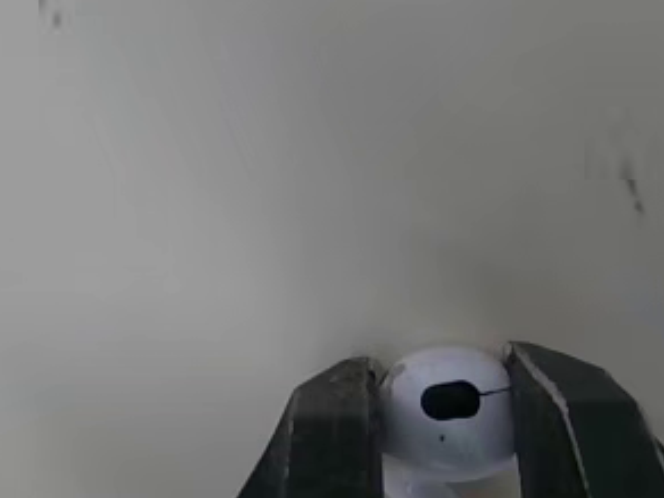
(1) How far from the camera would you say the earbud seen at (446, 408) is?
(1) 9.4 cm
(2) 15.9 cm
(3) 26.7 cm
(4) 44.9 cm
Solution: (1) 9.4 cm
(2) Tell me the distance between point (276, 258) and the earbud seen at (446, 408).
(1) 2.6 cm
(2) 18.4 cm
(3) 9.6 cm
(4) 5.0 cm
Solution: (1) 2.6 cm
(3) From this vantage point, how far off is point (244, 130)?
(1) 4.1 cm
(2) 6.4 cm
(3) 15.6 cm
(4) 10.0 cm
Solution: (4) 10.0 cm
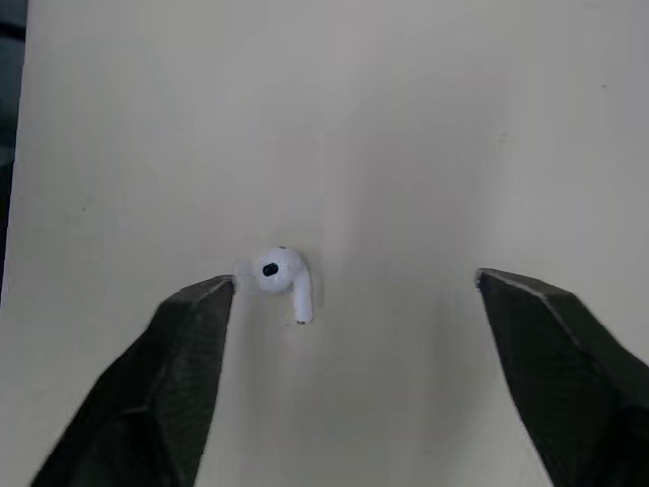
(4) How far from the camera would you say the bench seen at (406, 122) is?
(1) 5.3 cm
(2) 8.0 cm
(3) 12.2 cm
Solution: (3) 12.2 cm
(5) Tell me the distance between the loose earbud seen at (279, 277) and point (166, 330).
(1) 3.5 cm
(2) 5.4 cm
Solution: (2) 5.4 cm
(6) From this vantage point, how far off is the loose earbud seen at (279, 277)?
(1) 2.5 cm
(2) 7.1 cm
(3) 12.1 cm
(4) 4.2 cm
Solution: (3) 12.1 cm
